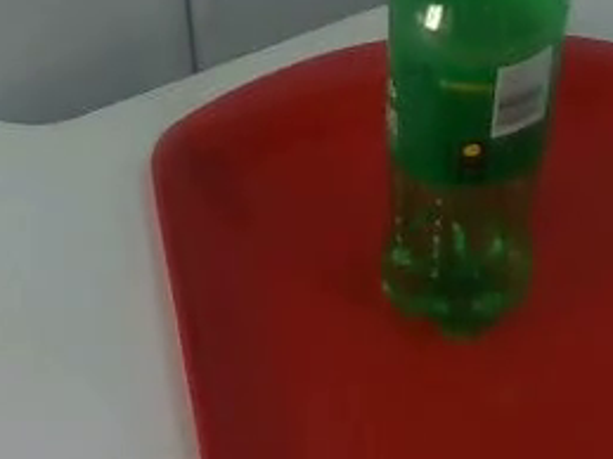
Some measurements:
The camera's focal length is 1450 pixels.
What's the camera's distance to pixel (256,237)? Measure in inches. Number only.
25.5
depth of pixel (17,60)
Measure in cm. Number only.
70.3
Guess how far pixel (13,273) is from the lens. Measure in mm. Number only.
640
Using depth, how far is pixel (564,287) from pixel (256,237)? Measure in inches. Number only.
5.3
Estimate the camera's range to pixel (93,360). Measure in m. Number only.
0.605
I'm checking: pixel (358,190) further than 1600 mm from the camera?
No
